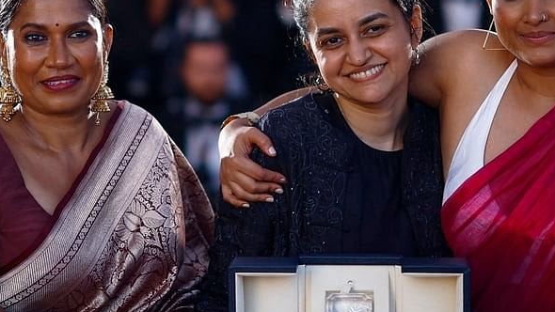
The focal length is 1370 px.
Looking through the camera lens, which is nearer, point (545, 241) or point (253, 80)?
point (545, 241)

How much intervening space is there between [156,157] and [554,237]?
2.74 feet

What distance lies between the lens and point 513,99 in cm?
291

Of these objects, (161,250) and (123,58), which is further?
(123,58)

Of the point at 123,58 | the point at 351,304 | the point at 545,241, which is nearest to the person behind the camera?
the point at 351,304

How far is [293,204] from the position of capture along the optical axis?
2.76 metres

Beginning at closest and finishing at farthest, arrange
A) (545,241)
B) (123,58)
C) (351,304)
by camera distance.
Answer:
(351,304)
(545,241)
(123,58)

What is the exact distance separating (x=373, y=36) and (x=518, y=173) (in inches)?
16.2

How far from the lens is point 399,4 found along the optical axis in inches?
109

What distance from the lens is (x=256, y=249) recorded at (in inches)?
108

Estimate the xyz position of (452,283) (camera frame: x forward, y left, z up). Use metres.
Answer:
(2.39, -0.30, -0.22)

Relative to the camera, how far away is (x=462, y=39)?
3.02 metres

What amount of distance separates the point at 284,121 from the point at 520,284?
583mm

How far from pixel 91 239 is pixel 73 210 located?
67mm

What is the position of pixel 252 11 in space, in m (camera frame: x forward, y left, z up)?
(5.73, 0.10, 0.60)

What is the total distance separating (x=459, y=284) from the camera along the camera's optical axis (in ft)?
7.72

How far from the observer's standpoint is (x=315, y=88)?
295cm

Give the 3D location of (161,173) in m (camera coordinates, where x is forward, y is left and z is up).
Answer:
(2.89, 0.25, -0.04)

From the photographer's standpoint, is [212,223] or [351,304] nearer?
[351,304]

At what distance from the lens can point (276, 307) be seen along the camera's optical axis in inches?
94.7

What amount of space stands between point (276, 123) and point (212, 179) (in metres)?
2.51

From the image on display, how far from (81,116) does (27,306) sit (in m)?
0.41

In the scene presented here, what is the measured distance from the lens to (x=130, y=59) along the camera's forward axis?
5.67m
